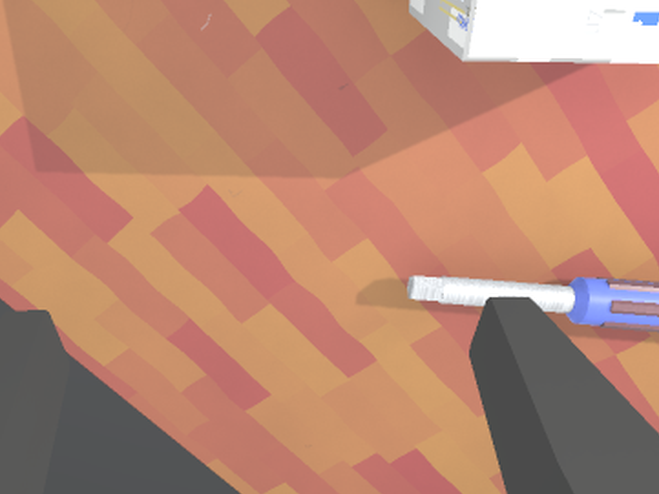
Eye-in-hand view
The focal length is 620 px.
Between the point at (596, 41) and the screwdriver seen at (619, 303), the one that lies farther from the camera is the screwdriver seen at (619, 303).
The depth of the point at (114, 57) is 17.7 cm.
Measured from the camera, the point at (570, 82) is 18.7 cm away.
